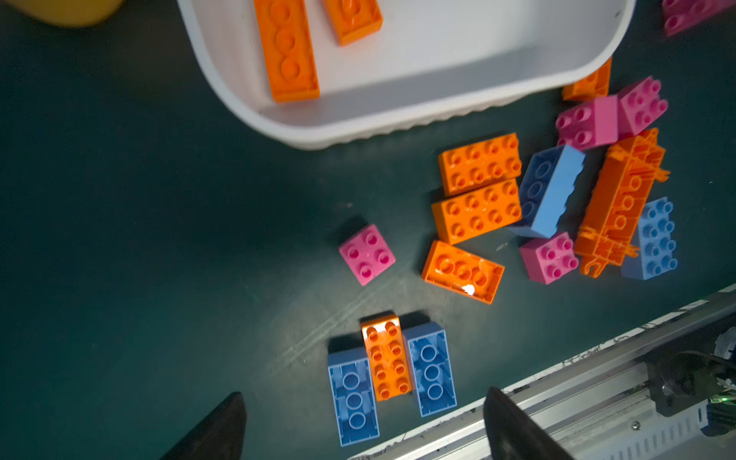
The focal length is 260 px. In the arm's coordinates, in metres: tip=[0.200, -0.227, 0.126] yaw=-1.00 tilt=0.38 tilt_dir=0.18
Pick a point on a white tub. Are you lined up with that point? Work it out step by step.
White tub: at (318, 135)
Going straight down, the gripper lands at: (339, 298)
Offset right in the picture ~ -0.014 m
Offset up in the picture ~ 0.098 m
Picture right, in the arm's axes = (cos(yaw), sin(yaw)) = (cos(-1.00), sin(-1.00)) = (0.540, -0.841)
Picture up, in the arm's axes = (-sin(yaw), cos(yaw)) = (0.841, 0.540)
Move = offset right * picture right + offset up * picture up = -0.014 * (0.540, -0.841) + 0.098 * (0.841, 0.540) = (0.075, 0.065) m
Goal = tip + move = (0.200, -0.227) + (0.075, 0.065) = (0.275, -0.162) m
Distance to move = sqrt(0.075**2 + 0.065**2) = 0.099 m
Lined up (within 0.02 m)? 0.099 >= 0.02, so no
